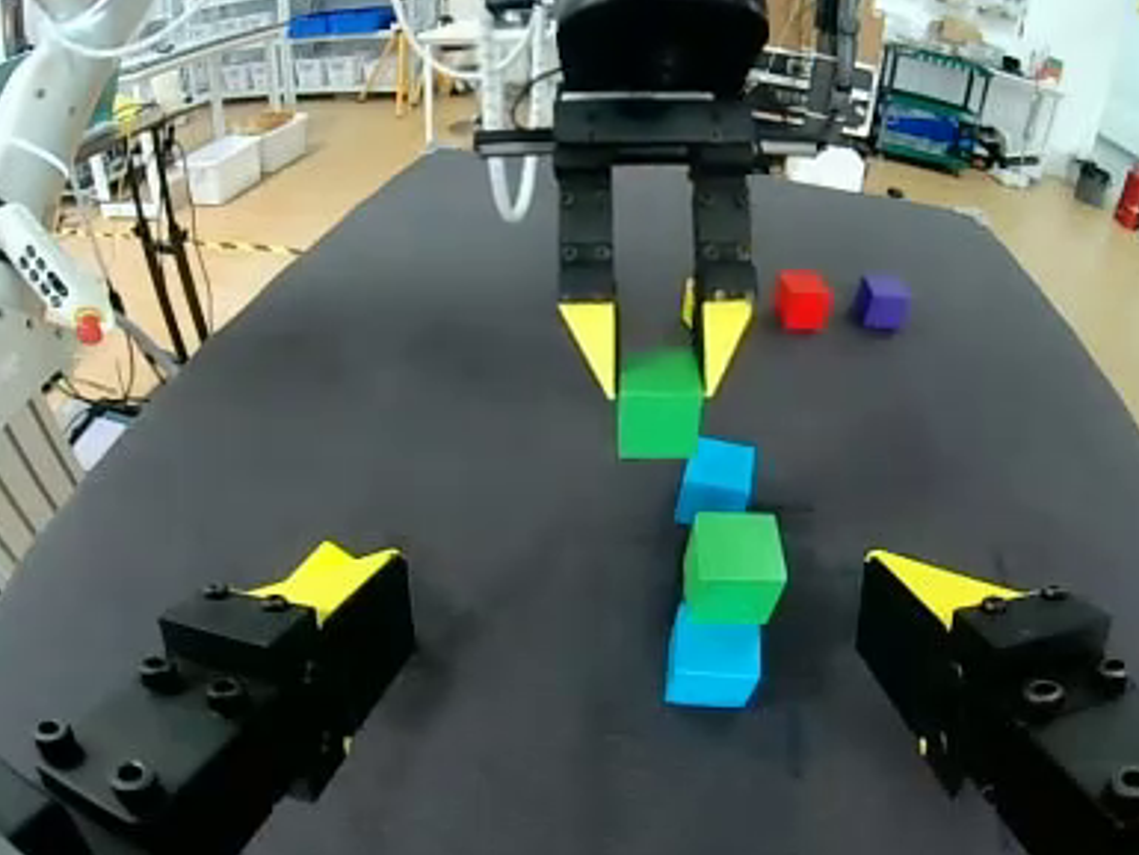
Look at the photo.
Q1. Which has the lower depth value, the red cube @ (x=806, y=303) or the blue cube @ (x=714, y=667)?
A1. blue cube

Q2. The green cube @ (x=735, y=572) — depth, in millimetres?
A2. 195

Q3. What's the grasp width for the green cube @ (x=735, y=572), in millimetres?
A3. 34

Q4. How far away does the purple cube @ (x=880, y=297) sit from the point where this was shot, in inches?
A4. 17.2

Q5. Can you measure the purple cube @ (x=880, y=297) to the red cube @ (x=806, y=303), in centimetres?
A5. 6.0

